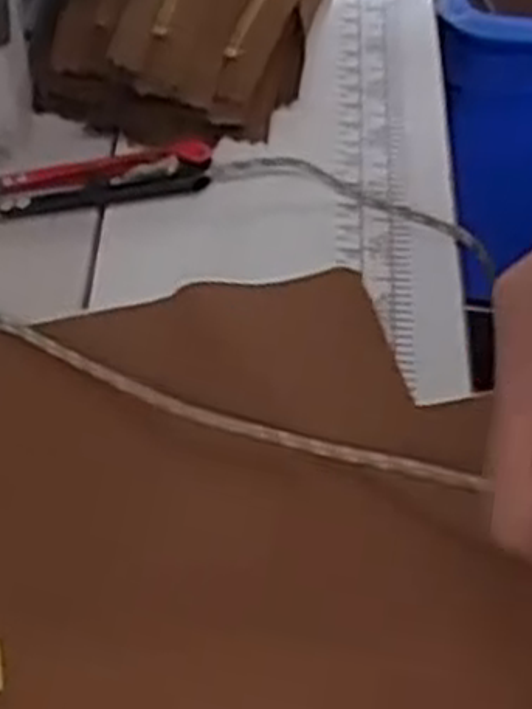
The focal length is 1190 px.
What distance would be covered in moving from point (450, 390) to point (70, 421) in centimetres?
10.5

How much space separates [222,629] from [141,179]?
6.07 inches

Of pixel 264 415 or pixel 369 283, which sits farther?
pixel 369 283

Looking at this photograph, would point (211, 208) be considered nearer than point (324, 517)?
No

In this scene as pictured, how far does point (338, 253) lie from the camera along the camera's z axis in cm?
36.9

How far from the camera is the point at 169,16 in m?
0.400

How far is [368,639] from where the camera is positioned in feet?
0.928

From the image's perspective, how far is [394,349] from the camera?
345mm

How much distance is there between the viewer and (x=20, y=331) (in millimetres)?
340

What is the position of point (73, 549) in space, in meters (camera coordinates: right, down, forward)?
(-0.048, 0.049, 0.297)

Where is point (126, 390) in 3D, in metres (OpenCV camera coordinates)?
(-0.038, 0.010, 0.325)

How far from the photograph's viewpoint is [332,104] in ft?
1.367

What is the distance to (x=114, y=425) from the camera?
0.320 metres

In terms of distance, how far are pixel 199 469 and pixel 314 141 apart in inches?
5.35

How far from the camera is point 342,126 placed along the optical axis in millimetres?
406

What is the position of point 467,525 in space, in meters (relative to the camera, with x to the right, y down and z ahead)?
(0.049, 0.042, 0.299)

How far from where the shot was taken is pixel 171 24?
39.8cm

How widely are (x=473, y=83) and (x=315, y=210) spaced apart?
228 mm

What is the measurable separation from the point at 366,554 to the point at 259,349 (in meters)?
0.069

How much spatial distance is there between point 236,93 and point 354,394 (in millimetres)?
127

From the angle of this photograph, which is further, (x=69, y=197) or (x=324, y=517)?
(x=69, y=197)
